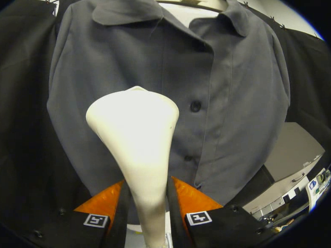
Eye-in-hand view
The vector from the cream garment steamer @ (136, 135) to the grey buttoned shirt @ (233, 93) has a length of 7 in.
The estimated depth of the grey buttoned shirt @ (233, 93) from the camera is 9 in.
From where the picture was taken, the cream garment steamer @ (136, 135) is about 5 in away.
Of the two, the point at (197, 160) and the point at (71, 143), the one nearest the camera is the point at (71, 143).
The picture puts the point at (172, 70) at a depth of 7 in.
